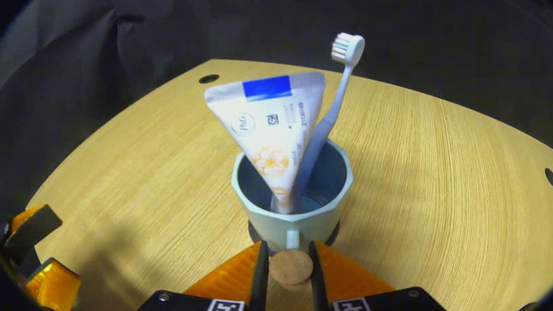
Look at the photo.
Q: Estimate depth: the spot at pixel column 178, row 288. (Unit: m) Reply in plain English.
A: Along the camera's viewing axis, the spot at pixel column 178, row 288 is 0.160 m out.
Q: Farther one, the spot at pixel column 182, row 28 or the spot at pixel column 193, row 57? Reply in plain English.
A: Of the spot at pixel column 182, row 28 and the spot at pixel column 193, row 57, the more distant from the viewpoint is the spot at pixel column 193, row 57.
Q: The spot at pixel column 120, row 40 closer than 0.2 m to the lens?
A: no
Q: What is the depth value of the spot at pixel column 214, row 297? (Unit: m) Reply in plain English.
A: The scene depth at the spot at pixel column 214, row 297 is 0.073 m.
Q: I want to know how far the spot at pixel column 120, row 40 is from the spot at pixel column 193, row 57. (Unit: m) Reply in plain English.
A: The spot at pixel column 120, row 40 and the spot at pixel column 193, row 57 are 0.272 m apart.
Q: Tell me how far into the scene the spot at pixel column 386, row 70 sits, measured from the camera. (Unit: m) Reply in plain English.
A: The distance from the camera to the spot at pixel column 386, row 70 comes out to 0.376 m.
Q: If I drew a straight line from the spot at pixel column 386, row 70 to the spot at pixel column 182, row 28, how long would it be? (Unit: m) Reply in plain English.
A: Measured in 3D, the distance from the spot at pixel column 386, row 70 to the spot at pixel column 182, row 28 is 0.574 m.
